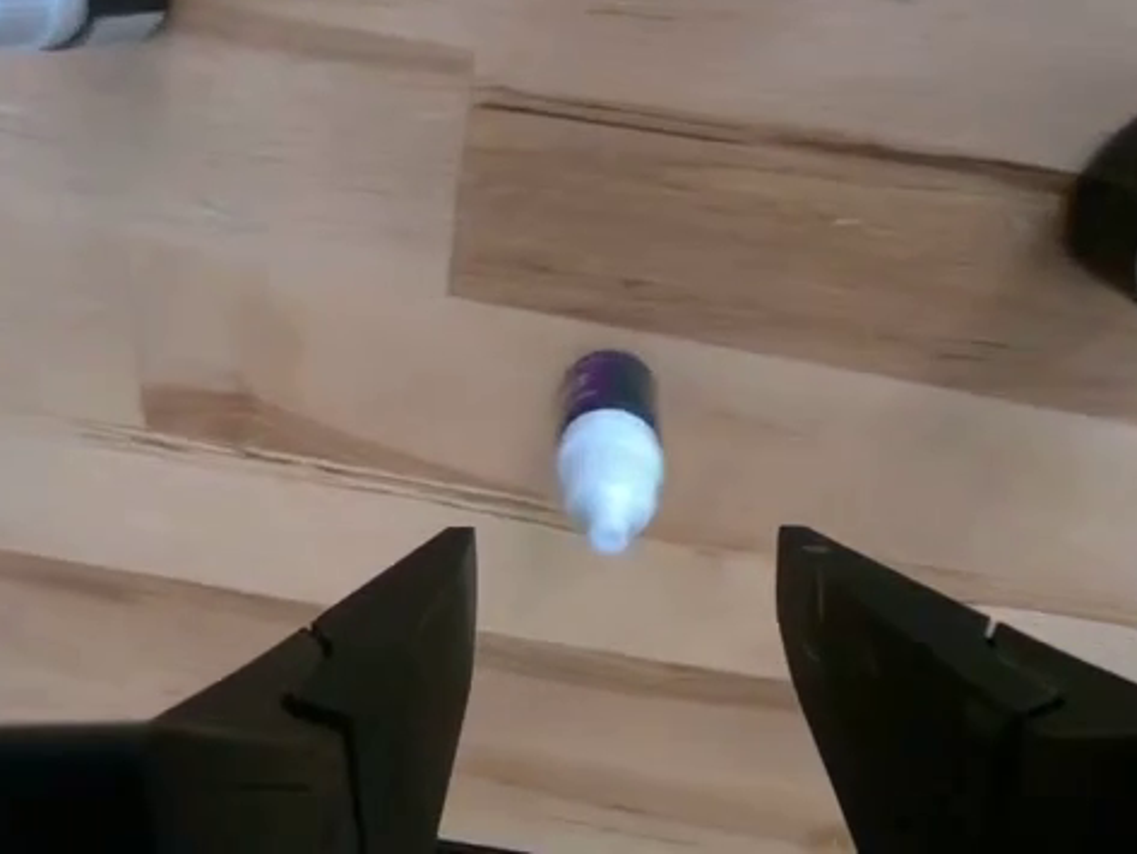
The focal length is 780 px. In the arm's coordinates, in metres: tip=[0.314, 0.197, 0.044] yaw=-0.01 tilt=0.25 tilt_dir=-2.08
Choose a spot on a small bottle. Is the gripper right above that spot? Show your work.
Small bottle: at (609, 434)
Where the gripper would land: (634, 481)
Offset right in the picture ≈ -0.005 m
Offset up in the picture ≈ 0.004 m
Picture right, in the arm's axes = (cos(yaw), sin(yaw)) = (cos(-0.01), sin(-0.01)) = (1.000, -0.010)
Picture up, in the arm's axes = (-sin(yaw), cos(yaw)) = (0.010, 1.000)
Move = offset right × picture right + offset up × picture up = -0.005 × (1.000, -0.010) + 0.004 × (0.010, 1.000) = (-0.005, 0.004) m
New position = tip + move = (0.314, 0.197) + (-0.005, 0.004) = (0.309, 0.201) m
Length of the move = √((-0.005)² + 0.004²) = 0.006 m
Lined up (within 0.02 m)? 0.006 < 0.02, so yes
